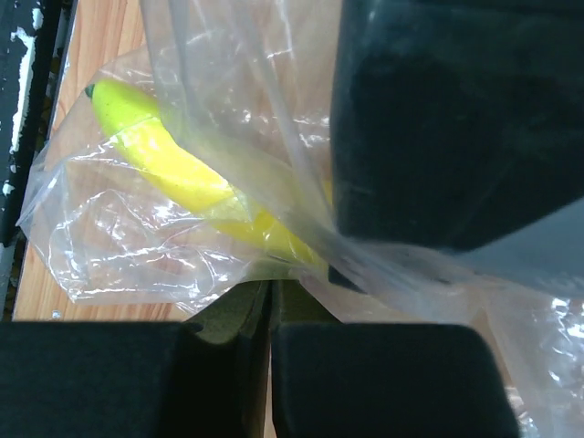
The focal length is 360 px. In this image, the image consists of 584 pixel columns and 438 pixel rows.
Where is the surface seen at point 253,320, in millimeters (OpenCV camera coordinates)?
(-8, 23, 79)

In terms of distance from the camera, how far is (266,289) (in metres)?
0.10

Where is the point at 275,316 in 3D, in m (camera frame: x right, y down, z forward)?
(-0.003, 0.023, 0.083)

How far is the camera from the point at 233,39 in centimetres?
13.9

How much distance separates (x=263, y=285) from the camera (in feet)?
0.35

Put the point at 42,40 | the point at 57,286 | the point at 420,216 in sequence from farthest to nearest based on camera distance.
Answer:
the point at 57,286
the point at 42,40
the point at 420,216

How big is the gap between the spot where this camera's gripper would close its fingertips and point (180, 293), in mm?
51

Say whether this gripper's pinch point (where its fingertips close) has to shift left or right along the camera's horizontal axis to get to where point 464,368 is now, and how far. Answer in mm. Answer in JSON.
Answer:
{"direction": "right", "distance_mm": 22}

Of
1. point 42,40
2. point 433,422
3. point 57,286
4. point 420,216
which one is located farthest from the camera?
point 57,286

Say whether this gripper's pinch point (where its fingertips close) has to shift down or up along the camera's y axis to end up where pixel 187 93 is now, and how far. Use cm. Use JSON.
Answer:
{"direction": "up", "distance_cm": 6.9}

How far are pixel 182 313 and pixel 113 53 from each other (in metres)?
0.12

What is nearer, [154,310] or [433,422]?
[433,422]

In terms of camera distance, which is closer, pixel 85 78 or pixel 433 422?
pixel 433 422

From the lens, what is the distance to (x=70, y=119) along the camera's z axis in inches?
5.59

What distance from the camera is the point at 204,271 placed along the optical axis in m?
0.16

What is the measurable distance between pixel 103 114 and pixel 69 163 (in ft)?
0.10

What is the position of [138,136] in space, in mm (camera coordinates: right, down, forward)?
(-56, -29, 130)

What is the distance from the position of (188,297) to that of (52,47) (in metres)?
0.12

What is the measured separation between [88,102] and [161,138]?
0.04 meters

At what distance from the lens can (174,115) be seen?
139mm

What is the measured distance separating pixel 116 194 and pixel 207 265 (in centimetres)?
4.9

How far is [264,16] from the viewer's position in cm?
13.4

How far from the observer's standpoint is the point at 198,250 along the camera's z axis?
0.519ft

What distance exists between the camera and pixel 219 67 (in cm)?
14.2

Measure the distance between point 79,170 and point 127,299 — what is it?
0.207 feet

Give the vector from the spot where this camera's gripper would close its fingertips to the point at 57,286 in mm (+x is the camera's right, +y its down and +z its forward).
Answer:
(-101, 13, 14)

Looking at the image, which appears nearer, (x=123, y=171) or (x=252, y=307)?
(x=252, y=307)
